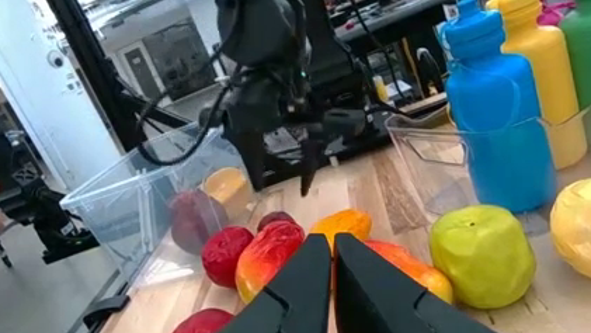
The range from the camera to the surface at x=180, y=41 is five thousand three hundred twenty-nine millimetres.
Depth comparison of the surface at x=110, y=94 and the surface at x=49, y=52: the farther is the surface at x=49, y=52.
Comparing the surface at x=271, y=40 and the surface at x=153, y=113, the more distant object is the surface at x=153, y=113.
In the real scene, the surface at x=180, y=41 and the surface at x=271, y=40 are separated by five thousand two hundred eighty-six millimetres, point to point.
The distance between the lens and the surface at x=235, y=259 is four hundred seventy-seven millimetres.
